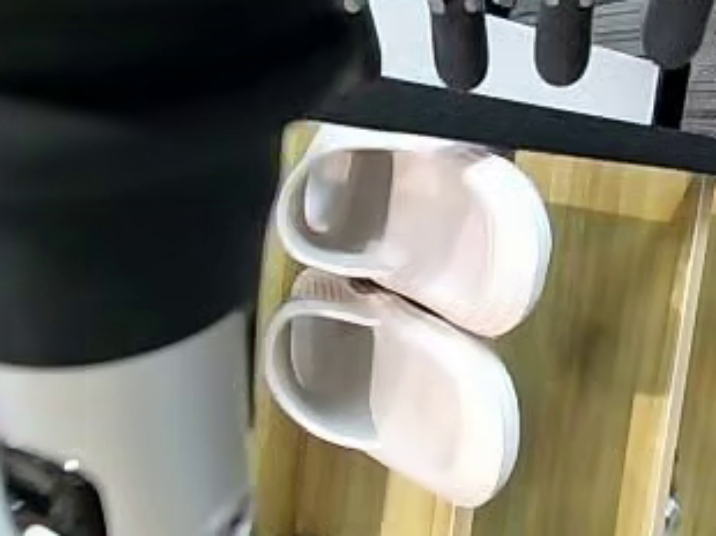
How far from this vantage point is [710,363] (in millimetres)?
680

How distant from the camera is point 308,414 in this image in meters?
0.45

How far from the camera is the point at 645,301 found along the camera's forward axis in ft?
1.76

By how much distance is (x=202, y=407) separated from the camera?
2.89 inches

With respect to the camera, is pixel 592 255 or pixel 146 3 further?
pixel 592 255

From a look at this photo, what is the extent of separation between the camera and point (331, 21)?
64 millimetres

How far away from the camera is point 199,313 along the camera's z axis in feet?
0.22

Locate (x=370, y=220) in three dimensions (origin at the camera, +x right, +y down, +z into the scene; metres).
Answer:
(0.009, -0.030, 0.470)

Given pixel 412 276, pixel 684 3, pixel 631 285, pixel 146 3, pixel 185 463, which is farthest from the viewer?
pixel 631 285

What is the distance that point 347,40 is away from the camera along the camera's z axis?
0.07 m

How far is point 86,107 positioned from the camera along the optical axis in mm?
53

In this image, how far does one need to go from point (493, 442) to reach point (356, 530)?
21.0 centimetres

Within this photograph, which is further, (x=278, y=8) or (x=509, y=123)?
(x=509, y=123)

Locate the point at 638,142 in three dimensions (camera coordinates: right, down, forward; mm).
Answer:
(171, -76, 428)

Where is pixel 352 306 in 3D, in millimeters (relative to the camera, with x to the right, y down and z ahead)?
(-2, 24, 459)

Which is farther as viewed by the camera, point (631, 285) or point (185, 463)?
point (631, 285)

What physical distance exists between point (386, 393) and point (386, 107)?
7.53 inches

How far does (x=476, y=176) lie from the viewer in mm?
380

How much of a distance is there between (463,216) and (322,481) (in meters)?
0.30

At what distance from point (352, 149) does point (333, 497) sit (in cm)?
27.6

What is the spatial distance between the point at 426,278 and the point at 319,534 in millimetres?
278

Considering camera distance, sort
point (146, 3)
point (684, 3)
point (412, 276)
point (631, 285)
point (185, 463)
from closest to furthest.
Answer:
point (146, 3) → point (185, 463) → point (684, 3) → point (412, 276) → point (631, 285)

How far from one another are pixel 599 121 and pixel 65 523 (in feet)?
1.29
